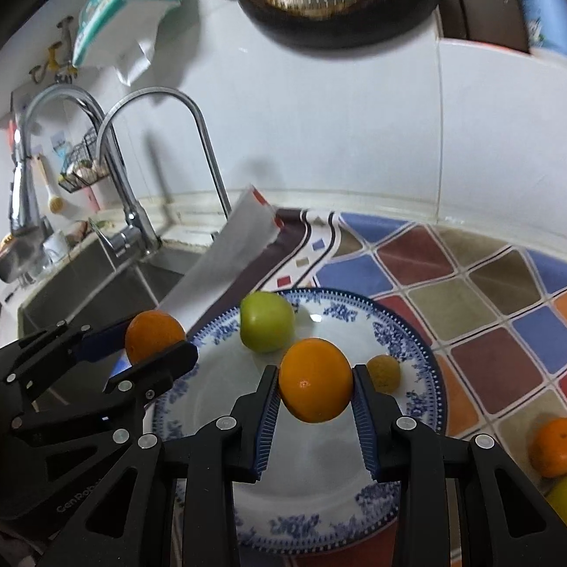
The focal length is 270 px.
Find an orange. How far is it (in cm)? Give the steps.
Location: (315, 378)
Edges: (278, 380), (352, 380)
Size in the image = 352 - 278 = 74 px
Real size ≈ 2.9 cm
Distance = focal length * real size / size in the image = 270 * 2.9 / 74 = 10.6 cm
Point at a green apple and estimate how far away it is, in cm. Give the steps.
Location: (266, 313)
Edges: (266, 352), (267, 292)
Size in the image = sqrt((267 - 266)^2 + (352 - 292)^2) = 60 px
Real size ≈ 4.7 cm
Distance = focal length * real size / size in the image = 270 * 4.7 / 60 = 21.1 cm
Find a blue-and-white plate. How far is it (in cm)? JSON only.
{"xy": [315, 499], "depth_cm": 12.8}
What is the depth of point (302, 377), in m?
0.100
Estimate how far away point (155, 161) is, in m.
0.421
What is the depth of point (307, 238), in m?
0.344
